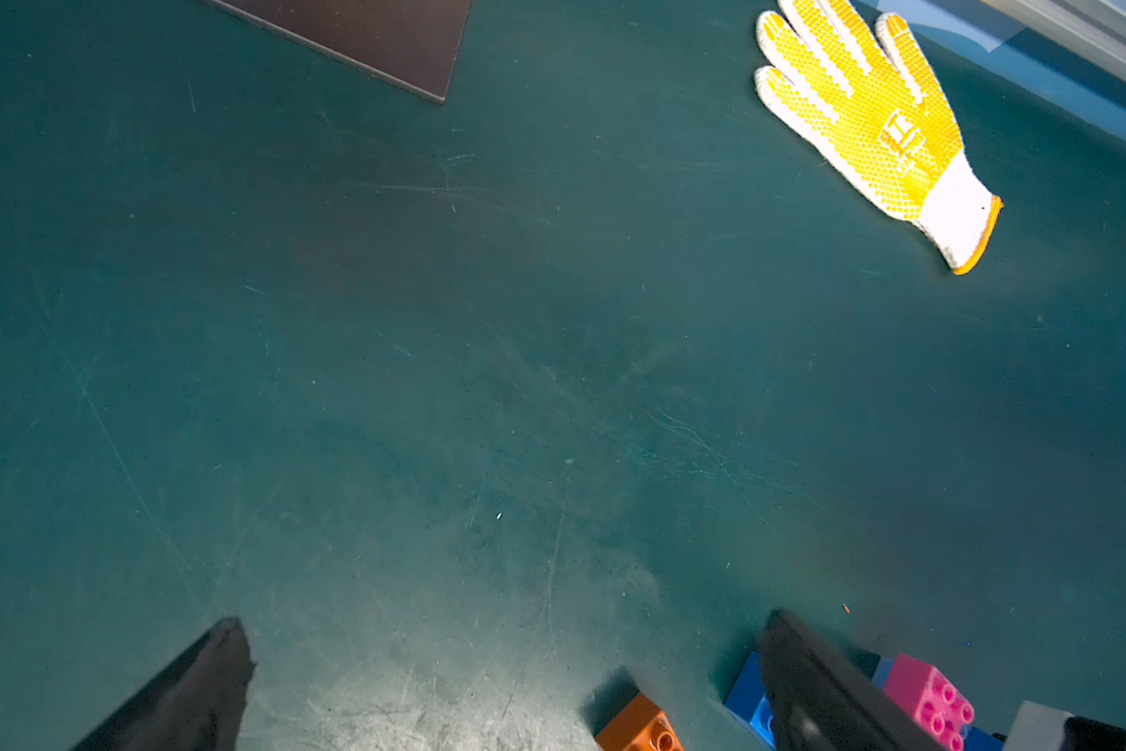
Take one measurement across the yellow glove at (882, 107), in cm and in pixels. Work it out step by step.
Physical size: about 20.2 cm
Edges: (785, 18), (998, 212)
Apparent size = sqrt((998 - 785)^2 + (212 - 18)^2) = 288 px
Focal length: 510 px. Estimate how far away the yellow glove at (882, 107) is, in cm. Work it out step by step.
Depth = focal length * physical size / apparent size = 510 * 20.2 / 288 = 35.8 cm
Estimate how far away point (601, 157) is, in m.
0.293
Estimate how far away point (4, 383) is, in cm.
19.6
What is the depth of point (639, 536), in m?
0.266
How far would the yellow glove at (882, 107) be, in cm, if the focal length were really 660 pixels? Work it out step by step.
Depth = focal length * physical size / apparent size = 660 * 20.2 / 288 = 46.3 cm
